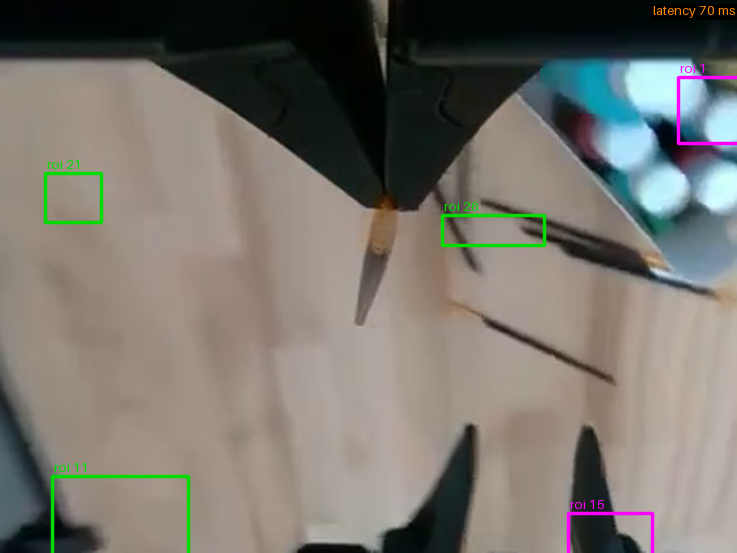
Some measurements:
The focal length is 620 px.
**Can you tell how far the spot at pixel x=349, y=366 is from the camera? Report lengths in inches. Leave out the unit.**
19.1

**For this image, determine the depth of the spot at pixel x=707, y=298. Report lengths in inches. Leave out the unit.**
17.8

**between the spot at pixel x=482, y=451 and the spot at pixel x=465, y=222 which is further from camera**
spot at pixel x=482, y=451

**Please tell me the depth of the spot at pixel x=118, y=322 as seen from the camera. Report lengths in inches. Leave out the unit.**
18.5

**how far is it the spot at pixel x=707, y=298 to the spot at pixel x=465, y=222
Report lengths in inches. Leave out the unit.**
8.1

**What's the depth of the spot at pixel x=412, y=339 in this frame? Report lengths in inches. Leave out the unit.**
18.6

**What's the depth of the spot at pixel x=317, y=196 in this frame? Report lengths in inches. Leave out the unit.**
16.7

